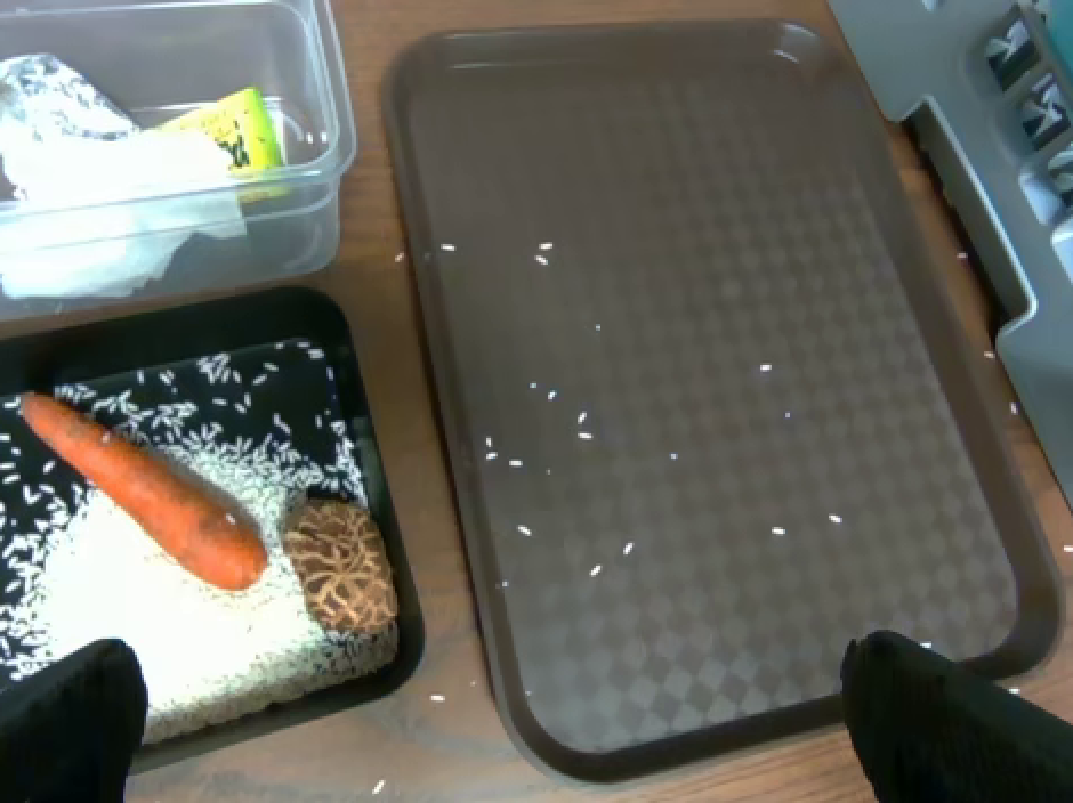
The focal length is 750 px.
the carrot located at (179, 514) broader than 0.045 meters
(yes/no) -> No.
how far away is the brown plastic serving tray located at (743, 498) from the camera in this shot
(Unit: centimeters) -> 38.0 centimeters.
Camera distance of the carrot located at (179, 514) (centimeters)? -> 31.0 centimeters.
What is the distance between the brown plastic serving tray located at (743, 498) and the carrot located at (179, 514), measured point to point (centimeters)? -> 26.9 centimeters.
